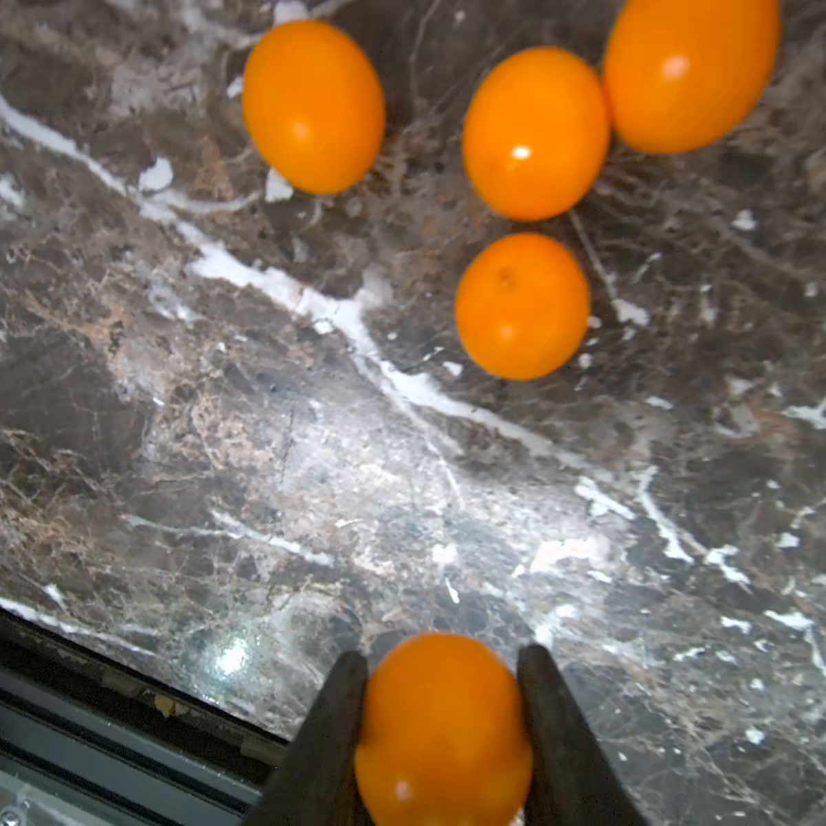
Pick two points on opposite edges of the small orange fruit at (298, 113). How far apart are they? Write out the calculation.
Real span ≈ 3.2 cm
Edge pixels: (252, 137), (376, 75)
Span in pixels = √((376 - 252)² + (137 - 75)²) = 139 px
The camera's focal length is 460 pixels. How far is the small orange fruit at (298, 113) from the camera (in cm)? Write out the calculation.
Depth = focal length · real span / span in pixels = 460 · 3.2 / 139 = 10.6 cm
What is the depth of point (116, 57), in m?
0.134
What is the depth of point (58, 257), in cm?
15.2
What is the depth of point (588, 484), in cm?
14.4
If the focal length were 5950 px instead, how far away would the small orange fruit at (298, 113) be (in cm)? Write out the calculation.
Depth = focal length · real span / span in pixels = 5950 · 3.2 / 139 = 137.0 cm
